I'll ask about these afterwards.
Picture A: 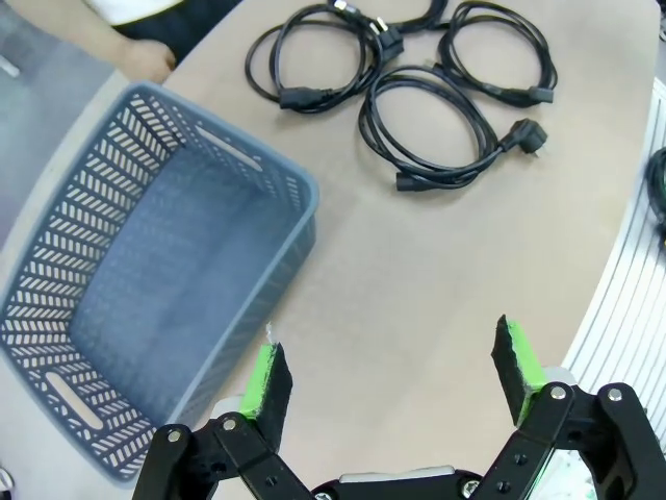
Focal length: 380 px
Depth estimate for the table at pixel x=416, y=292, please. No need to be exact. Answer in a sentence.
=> The depth is 379 mm.
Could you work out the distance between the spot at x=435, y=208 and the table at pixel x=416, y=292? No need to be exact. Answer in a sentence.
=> My estimate is 91 mm.
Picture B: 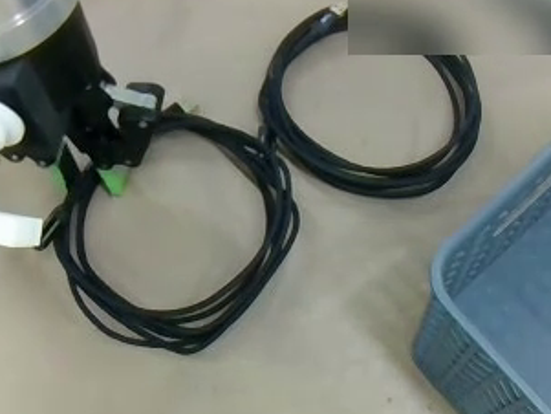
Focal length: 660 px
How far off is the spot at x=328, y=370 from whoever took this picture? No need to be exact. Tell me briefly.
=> Looks like 406 mm.
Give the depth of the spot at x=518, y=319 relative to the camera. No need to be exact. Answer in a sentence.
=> It's about 414 mm away.
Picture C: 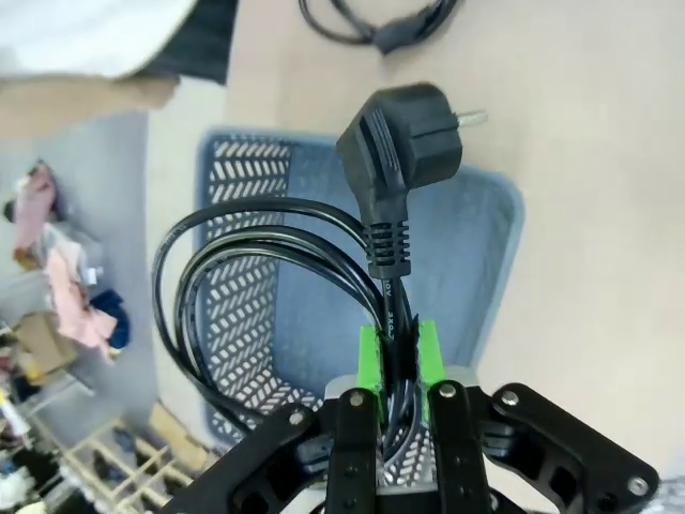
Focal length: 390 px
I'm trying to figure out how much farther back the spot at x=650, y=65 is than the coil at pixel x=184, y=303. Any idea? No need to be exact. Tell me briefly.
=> Around 43 mm deeper.
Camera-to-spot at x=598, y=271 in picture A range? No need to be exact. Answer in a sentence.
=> Its depth is about 373 mm.
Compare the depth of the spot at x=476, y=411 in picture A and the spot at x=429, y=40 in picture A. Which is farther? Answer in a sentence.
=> It's the spot at x=429, y=40 in picture A.
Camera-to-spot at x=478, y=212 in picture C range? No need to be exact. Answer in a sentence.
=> It's roughly 319 mm from the lens.
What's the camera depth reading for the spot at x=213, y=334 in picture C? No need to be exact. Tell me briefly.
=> Depth: 339 mm.
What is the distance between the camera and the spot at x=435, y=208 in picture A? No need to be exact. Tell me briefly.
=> Maybe 392 mm.
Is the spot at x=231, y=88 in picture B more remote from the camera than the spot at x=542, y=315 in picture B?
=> yes
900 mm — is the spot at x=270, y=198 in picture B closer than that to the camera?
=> yes
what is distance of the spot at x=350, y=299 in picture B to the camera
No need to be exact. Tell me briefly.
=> Close to 426 mm.
